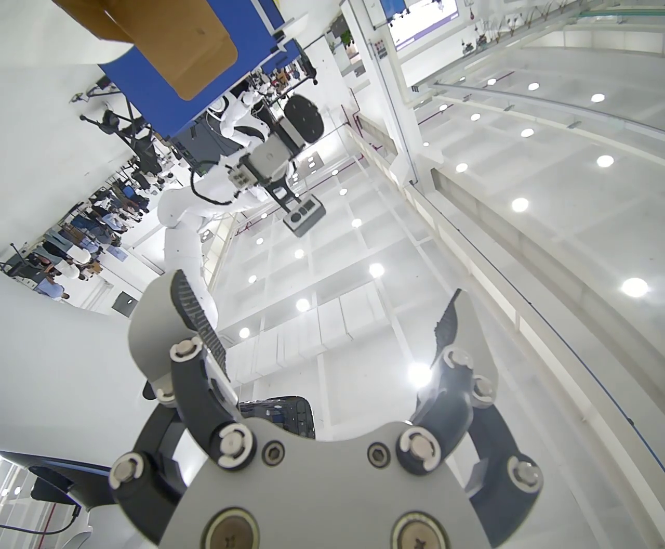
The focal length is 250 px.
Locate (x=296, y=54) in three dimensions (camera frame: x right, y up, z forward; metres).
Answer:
(-0.274, 2.288, 2.395)

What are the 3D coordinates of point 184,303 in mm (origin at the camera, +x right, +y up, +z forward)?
(-52, -8, 90)

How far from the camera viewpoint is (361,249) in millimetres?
7171

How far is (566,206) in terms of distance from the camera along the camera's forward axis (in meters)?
3.917

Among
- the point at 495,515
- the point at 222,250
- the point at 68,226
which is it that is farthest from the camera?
the point at 222,250

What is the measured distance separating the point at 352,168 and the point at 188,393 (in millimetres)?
10235

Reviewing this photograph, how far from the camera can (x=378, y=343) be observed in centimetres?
576.5

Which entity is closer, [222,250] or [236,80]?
[236,80]

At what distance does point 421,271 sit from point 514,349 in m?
2.644

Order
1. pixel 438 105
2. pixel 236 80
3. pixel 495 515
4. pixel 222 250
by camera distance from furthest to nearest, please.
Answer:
pixel 222 250
pixel 438 105
pixel 236 80
pixel 495 515

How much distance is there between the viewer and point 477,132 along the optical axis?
19.331 ft

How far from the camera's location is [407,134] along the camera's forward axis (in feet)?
21.229

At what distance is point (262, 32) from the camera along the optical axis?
0.841 metres

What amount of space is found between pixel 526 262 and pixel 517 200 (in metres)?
1.173

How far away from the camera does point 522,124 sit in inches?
198.46

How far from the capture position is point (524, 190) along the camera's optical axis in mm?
4475

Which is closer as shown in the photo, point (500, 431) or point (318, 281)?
point (500, 431)

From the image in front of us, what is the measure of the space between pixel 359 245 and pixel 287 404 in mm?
6921

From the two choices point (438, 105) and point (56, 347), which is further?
point (438, 105)

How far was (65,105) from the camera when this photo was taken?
203.4cm

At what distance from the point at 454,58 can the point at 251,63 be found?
765.7cm

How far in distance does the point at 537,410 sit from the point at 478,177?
4590 mm

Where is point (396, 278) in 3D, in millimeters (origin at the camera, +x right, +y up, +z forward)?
(1909, 61, 6528)
